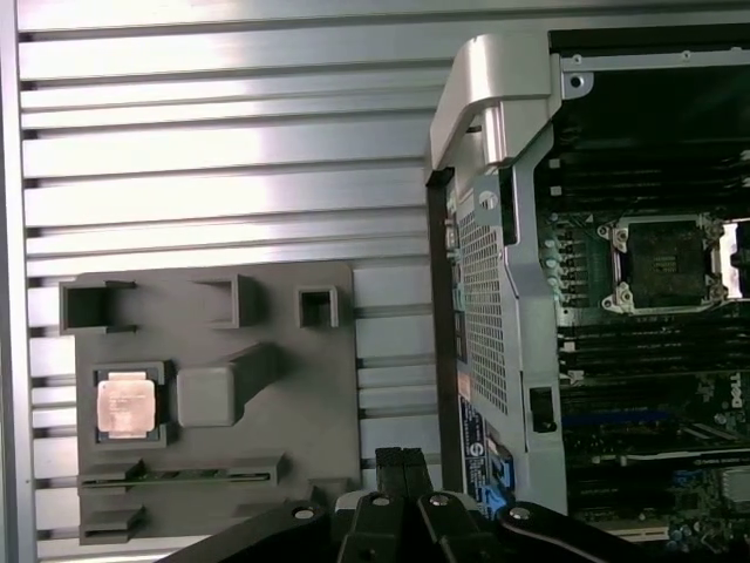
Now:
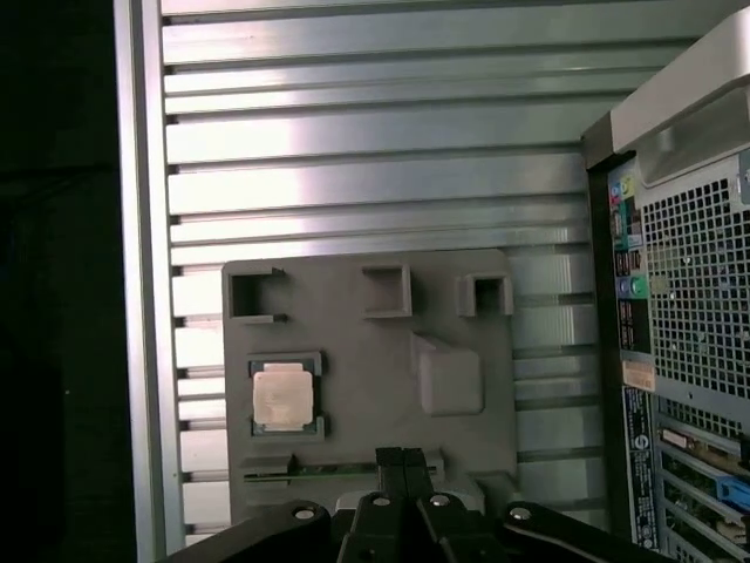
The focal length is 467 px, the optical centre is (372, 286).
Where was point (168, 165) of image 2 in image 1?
[24, 179]
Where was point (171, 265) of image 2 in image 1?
[27, 277]
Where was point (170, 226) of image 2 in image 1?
[26, 239]
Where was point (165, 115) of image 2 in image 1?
[22, 130]
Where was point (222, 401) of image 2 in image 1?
[74, 409]
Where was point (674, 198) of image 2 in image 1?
[470, 215]
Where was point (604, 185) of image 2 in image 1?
[442, 199]
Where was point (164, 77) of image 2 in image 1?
[21, 93]
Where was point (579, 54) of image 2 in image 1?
[428, 71]
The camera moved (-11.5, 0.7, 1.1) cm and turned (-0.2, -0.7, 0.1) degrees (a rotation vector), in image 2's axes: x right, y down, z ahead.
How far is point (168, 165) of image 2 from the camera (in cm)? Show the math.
Match in image 1: (24, 179)
Lens distortion: small
With the camera's turn undone = (24, 179) rotated by (0.2, 0.7, -0.1) degrees = (32, 179)
Disparity in x = 32 − 168 = -136 px
Pixels from centre = 32 − 372 = -340 px
Depth = (focal length × move right − pixels from centre × move ahead) / disparity = (467 × (-11.5) − (-340) × 1.1) / (-136) = (-5370.5 − (-374)) / (-136) = -4996.5 / (-136) = 36.7 cm
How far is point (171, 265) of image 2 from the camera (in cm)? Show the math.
Match in image 1: (27, 277)
Lens distortion: small
With the camera's turn undone = (27, 277) rotated by (0.2, 0.7, -0.1) degrees = (36, 276)
Disparity in x = 36 − 171 = -135 px
Pixels from centre = 36 − 372 = -336 px
Depth = (focal length × move right − pixels from centre × move ahead) / disparity = (467 × (-11.5) − (-336) × 1.1) / (-135) = (-5370.5 − (-369.6)) / (-135) = -5000.9 / (-135) = 37.0 cm
